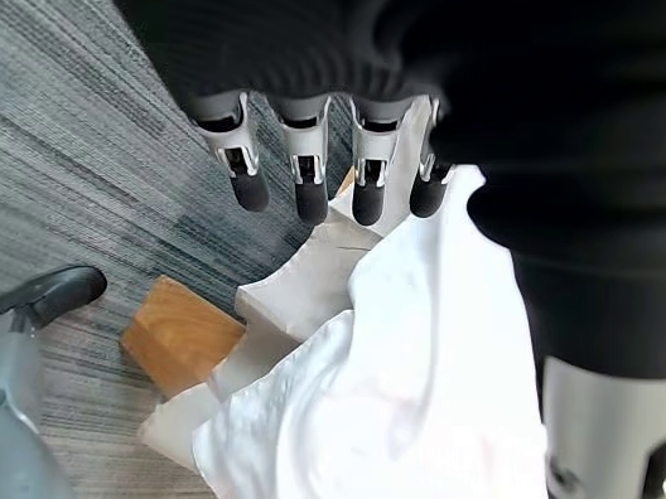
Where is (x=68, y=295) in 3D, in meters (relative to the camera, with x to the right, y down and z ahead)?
(-0.378, 0.067, 0.568)

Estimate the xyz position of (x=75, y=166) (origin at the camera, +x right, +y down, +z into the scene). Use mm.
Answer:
(-357, -113, 568)

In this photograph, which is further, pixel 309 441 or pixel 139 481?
pixel 139 481

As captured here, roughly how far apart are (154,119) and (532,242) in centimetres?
66.1

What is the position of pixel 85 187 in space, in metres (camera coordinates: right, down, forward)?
(-0.352, -0.087, 0.580)

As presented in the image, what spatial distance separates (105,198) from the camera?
1.962 ft

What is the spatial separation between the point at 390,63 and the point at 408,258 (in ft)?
0.990

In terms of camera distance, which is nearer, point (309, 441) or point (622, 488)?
point (622, 488)

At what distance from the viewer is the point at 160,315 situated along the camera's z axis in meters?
0.612

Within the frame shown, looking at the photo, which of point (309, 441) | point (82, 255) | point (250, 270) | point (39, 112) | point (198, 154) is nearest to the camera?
point (309, 441)

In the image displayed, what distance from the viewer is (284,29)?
0.067 m

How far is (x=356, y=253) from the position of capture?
1.486 feet

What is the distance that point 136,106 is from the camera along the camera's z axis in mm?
601

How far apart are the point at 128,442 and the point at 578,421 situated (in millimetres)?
810

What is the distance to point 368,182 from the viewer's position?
0.174 meters

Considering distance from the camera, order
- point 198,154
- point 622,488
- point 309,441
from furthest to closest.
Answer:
point 198,154
point 309,441
point 622,488

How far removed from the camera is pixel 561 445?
0.228ft

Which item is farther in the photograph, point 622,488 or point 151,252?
point 151,252

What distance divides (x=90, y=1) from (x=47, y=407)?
0.582 m

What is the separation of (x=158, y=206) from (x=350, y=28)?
0.646 meters

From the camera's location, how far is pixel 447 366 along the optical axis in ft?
0.966

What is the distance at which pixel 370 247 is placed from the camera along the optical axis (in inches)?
17.69

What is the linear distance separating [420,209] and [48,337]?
63.1cm
